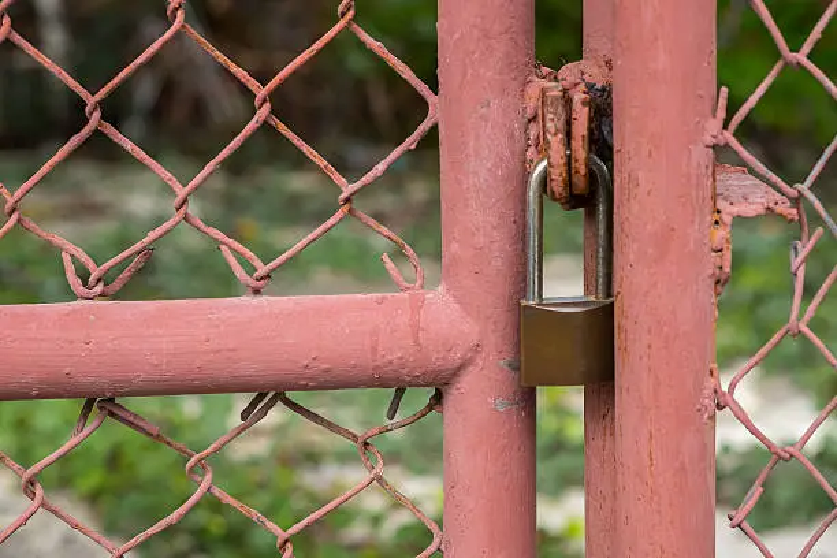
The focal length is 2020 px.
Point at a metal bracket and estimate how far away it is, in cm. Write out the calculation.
Pixel: (569, 127)
Edge pixels: (566, 208), (572, 63)
Apparent span = sqrt((572 - 566)**2 + (208 - 63)**2) = 145 px
Actual span ~ 6.3 cm
Depth = focal length * actual span / apparent span = 2020 * 6.3 / 145 = 87.8 cm
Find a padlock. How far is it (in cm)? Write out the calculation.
Pixel: (566, 319)
Edge pixels: (564, 384), (591, 155)
Apparent span = sqrt((591 - 564)**2 + (384 - 155)**2) = 231 px
Actual span ~ 10.2 cm
Depth = focal length * actual span / apparent span = 2020 * 10.2 / 231 = 89.2 cm
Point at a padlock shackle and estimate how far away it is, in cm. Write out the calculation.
Pixel: (538, 229)
Edge pixels: (540, 301), (591, 153)
Apparent span = sqrt((591 - 540)**2 + (301 - 153)**2) = 157 px
Actual span ~ 6.9 cm
Depth = focal length * actual span / apparent span = 2020 * 6.9 / 157 = 88.8 cm
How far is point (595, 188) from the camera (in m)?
0.895
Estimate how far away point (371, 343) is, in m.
0.888
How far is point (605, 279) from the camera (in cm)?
89.9
